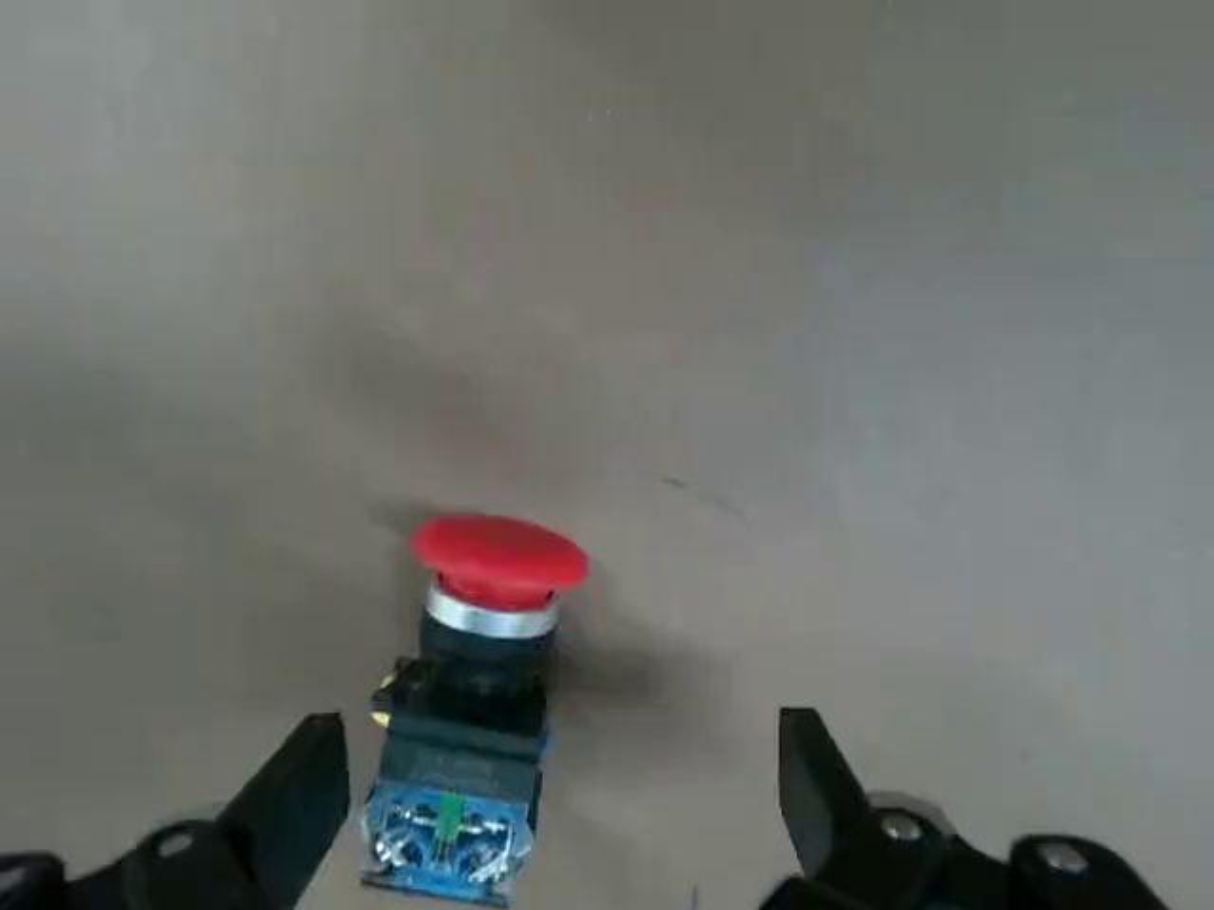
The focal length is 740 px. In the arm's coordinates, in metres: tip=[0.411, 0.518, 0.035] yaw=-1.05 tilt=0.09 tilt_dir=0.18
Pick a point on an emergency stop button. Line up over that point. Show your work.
Emergency stop button: at (473, 700)
Where the gripper would land: (571, 682)
Offset right in the image ≈ -0.019 m
Offset up in the image ≈ 0.005 m (as if seen from straight overhead; perspective puts the point's pixel below the landing spot)
Image right, in the arm's axes = (cos(yaw), sin(yaw)) = (cos(-1.05), sin(-1.05)) = (0.498, -0.867)
Image up, in the arm's axes = (-sin(yaw), cos(yaw)) = (0.867, 0.498)
Move = offset right × image right + offset up × image up = -0.019 × (0.498, -0.867) + 0.005 × (0.867, 0.498) = (-0.005, 0.019) m
Target = tip + move = (0.411, 0.518) + (-0.005, 0.019) = (0.406, 0.537) m
Length of the move = √((-0.005)² + 0.019²) = 0.01965 m
Lined up before the move (within 0.02 m)? 0.01965 < 0.02, so yes
